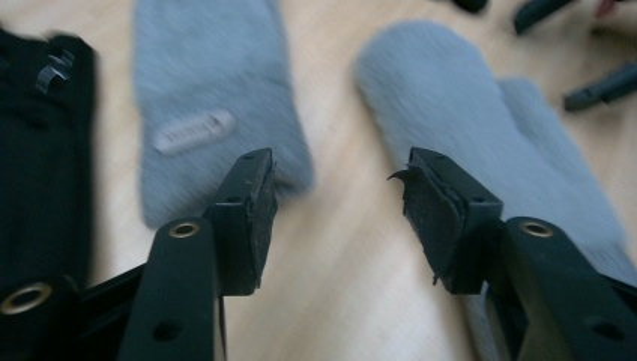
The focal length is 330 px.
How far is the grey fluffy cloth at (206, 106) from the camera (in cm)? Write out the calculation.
True span ≈ 7.4 cm
Opposite edges: (141, 114), (292, 97)
Apparent span = √((292 - 141)² + (114 - 97)²) = 152 px
Depth = focal length · true span / apparent span = 330 · 7.4 / 152 = 16.1 cm
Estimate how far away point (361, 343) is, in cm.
14.7
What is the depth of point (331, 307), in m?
0.15
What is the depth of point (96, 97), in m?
0.19
